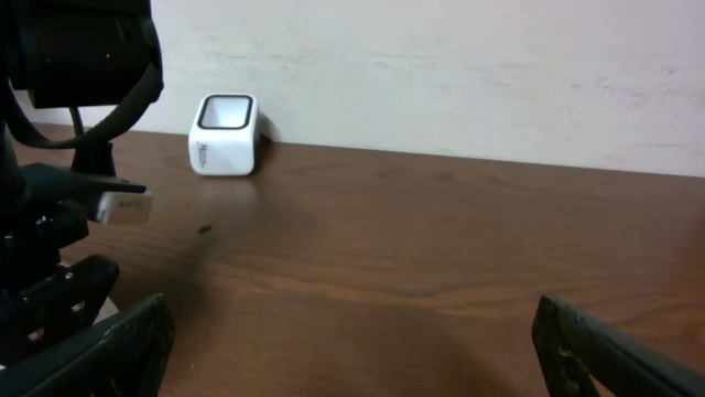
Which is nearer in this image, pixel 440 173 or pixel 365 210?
pixel 365 210

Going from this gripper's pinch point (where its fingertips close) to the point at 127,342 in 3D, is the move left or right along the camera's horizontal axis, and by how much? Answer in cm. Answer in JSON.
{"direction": "left", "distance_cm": 4.7}

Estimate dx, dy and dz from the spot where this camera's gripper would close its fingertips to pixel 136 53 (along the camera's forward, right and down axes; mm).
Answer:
(95, -114, -112)

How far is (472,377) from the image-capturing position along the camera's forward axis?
0.263m

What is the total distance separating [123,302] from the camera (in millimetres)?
309

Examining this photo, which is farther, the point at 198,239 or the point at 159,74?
the point at 198,239

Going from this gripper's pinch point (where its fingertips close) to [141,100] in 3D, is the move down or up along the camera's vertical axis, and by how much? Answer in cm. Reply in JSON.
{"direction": "up", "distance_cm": 9.0}

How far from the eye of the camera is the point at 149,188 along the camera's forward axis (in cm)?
47.9

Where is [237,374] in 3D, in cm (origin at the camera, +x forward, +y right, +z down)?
(25.8, -8.1, 12.9)

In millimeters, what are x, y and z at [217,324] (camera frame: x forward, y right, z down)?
(294, -109, 106)

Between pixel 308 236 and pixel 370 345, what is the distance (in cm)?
15.4

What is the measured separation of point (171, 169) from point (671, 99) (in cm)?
75.3

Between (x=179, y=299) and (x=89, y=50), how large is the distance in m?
0.217

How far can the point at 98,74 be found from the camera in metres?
0.181

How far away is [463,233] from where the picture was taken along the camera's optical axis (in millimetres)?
420

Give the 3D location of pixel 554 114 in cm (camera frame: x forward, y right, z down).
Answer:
(56.0, 32.4, -13.1)

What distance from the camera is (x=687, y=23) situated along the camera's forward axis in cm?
48.4

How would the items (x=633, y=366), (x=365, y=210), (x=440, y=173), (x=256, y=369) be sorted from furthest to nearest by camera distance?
(x=440, y=173) → (x=365, y=210) → (x=256, y=369) → (x=633, y=366)

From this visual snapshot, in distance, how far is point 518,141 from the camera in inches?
23.13

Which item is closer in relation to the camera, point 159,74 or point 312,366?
point 159,74

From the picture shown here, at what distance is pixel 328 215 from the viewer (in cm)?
44.1

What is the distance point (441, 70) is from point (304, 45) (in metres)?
0.214

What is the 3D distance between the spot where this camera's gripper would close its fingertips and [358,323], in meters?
0.219

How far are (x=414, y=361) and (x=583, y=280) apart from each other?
0.209 meters

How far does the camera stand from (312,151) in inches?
23.77

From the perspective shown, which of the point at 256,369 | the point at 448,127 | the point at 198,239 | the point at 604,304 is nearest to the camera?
the point at 256,369

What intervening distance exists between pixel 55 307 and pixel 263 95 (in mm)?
479
